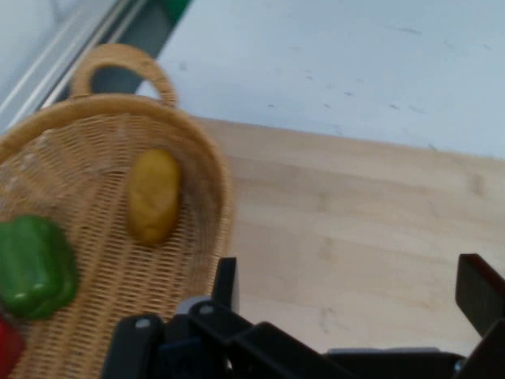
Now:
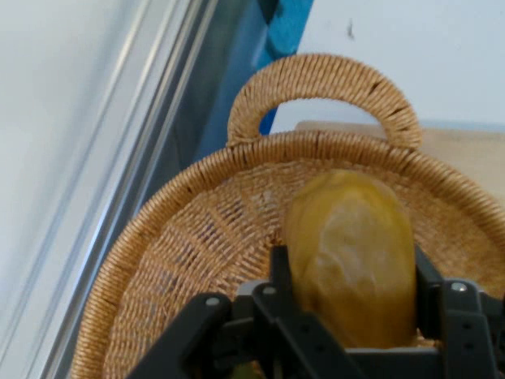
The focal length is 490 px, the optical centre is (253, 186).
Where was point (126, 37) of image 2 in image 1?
[39, 55]
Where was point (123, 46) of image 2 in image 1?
[36, 60]
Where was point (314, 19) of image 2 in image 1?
[164, 55]
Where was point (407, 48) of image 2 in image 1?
[215, 76]
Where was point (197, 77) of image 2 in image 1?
hidden
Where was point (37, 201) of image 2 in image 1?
out of view
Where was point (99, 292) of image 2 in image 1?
out of view
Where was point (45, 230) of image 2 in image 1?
out of view
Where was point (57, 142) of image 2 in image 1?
out of view
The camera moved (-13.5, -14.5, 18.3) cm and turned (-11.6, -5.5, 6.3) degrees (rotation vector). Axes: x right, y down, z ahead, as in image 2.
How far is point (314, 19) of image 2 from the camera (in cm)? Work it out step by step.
Same point in image 1: (164, 55)
Lens distortion: small
Without the rotation = (164, 55) rotated by (11.6, 5.5, -6.3) degrees = (187, -47)
Parallax in x = 187 − 314 = -127 px
Pixels from centre = 187 − 253 = -66 px
Depth = (focal length × move right − pixels from centre × move ahead) / parallax = (490 × (-13.5) − (-66) × 18.3) / (-127) = (-6615 − (-1207.8)) / (-127) = -5407.2 / (-127) = 42.6 cm
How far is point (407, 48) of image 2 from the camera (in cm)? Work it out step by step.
Same point in image 1: (215, 76)
Lens distortion: small
Without the rotation = (215, 76) rotated by (11.6, 5.5, -6.3) degrees = (243, -31)
Parallax in x = 243 − 407 = -164 px
Pixels from centre = 243 − 253 = -10 px
Depth = (focal length × move right − pixels from centre × move ahead) / parallax = (490 × (-13.5) − (-10) × 18.3) / (-164) = (-6615 − (-183)) / (-164) = -6432 / (-164) = 39.2 cm
